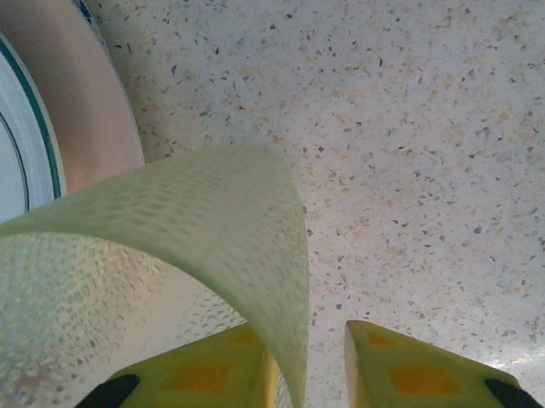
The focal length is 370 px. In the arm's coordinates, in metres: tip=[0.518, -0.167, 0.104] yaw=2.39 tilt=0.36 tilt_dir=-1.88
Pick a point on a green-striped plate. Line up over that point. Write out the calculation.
Green-striped plate: at (23, 156)
Where the gripper would land: (340, 247)
Error right in the image: about -0.144 m
Error up in the image: about 0.044 m
Image right, in the arm's axes = (cos(yaw), sin(yaw)) = (cos(2.39), sin(2.39)) = (-0.731, 0.683)
Image up, in the arm's axes = (-sin(yaw), cos(yaw)) = (-0.683, -0.731)
Move = error right * image right + error up * image up = -0.144 * (-0.731, 0.683) + 0.044 * (-0.683, -0.731) = (0.075, -0.131) m
New position = tip + move = (0.518, -0.167) + (0.075, -0.131) = (0.593, -0.298) m
Length of the move = sqrt(0.075^2 + (-0.131)^2) = 0.151 m
Lined up before moving (within 0.02 m)? 0.151 >= 0.02, so no
